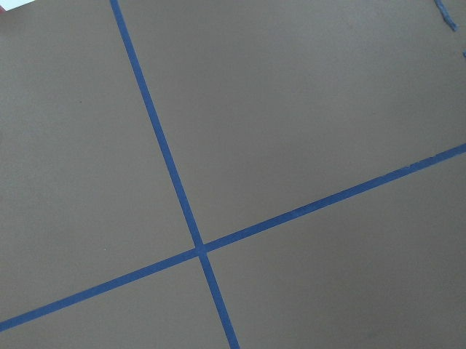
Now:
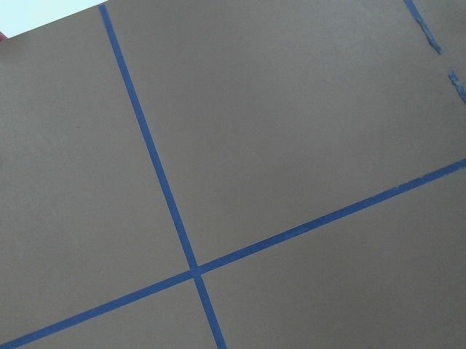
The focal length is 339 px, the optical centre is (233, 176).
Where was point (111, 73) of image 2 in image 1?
[114, 46]
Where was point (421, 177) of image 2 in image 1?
[433, 156]
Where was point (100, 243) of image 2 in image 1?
[104, 221]
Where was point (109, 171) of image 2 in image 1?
[113, 147]
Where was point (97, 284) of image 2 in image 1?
[101, 262]
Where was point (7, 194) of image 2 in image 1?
[8, 170]
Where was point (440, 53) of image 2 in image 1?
[454, 30]
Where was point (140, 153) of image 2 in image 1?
[145, 128]
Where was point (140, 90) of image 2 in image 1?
[144, 64]
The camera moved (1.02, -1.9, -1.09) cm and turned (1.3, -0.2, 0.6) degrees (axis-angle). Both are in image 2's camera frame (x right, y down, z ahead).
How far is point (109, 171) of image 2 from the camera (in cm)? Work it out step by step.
In image 1: (113, 147)
Lens distortion: small
With the camera's turn undone = (113, 147) rotated by (-1.3, 0.2, -0.6) degrees = (114, 156)
Shift in y = 156 − 171 = -15 px
Pixels from centre = 156 − 176 = -20 px
Depth = (focal length × move down − pixels from centre × move ahead) / shift = (339 × (-1.9) − (-20) × (-1.09)) / (-15) = (-644.1 − 21.8) / (-15) = -665.9 / (-15) = 44.4 cm
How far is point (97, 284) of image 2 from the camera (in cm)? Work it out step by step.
In image 1: (101, 262)
Lens distortion: small
With the camera's turn undone = (101, 262) rotated by (-1.3, 0.2, -0.6) degrees = (103, 271)
Shift in y = 271 − 284 = -13 px
Pixels from centre = 271 − 176 = 95 px
Depth = (focal length × move down − pixels from centre × move ahead) / shift = (339 × (-1.9) − 95 × (-1.09)) / (-13) = (-644.1 − (-103.55)) / (-13) = -540.55 / (-13) = 41.6 cm
